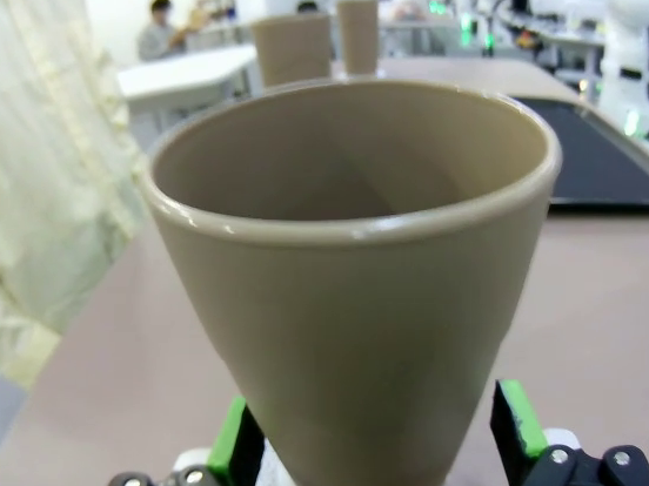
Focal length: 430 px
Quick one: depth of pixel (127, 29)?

It's 433 centimetres away.

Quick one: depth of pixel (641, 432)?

It's 16 centimetres away.

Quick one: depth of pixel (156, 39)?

It's 307 centimetres away.

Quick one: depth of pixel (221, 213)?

It's 10 centimetres away.

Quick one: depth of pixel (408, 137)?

It's 12 centimetres away.

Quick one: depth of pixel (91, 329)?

It's 27 centimetres away.

